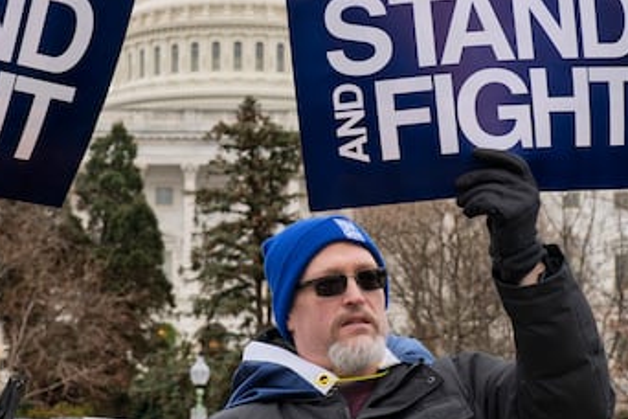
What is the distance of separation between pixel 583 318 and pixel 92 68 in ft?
5.14

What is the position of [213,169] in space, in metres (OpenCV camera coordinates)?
(-3.75, -1.48, 61.42)

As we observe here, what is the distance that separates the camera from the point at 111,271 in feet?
197

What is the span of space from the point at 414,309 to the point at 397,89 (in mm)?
40545

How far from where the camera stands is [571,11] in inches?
176

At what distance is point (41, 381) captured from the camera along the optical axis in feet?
124

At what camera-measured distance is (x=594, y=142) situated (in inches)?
174

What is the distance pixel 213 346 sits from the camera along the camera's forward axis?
183ft

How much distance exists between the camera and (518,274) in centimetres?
362

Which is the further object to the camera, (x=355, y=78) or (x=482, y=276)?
(x=482, y=276)

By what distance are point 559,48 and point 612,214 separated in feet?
158

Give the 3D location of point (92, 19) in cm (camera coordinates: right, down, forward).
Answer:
(-60, -52, 444)

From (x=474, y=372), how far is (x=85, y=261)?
41.1m

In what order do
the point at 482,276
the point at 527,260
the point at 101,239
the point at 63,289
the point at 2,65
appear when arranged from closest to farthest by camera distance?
the point at 527,260 < the point at 2,65 < the point at 63,289 < the point at 482,276 < the point at 101,239

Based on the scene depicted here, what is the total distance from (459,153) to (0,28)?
49.8 inches

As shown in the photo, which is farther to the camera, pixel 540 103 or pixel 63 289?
pixel 63 289

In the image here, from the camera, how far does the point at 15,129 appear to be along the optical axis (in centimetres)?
438

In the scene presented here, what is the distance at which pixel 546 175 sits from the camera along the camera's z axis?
438 centimetres

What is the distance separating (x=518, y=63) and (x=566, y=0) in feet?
0.77

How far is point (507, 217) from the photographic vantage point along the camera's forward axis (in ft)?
12.0

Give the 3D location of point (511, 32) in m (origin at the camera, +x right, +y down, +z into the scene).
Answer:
(0.52, -0.47, 4.42)

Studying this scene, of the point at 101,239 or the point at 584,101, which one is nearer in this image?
the point at 584,101

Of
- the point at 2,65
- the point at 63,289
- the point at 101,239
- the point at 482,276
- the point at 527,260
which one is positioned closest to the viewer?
the point at 527,260
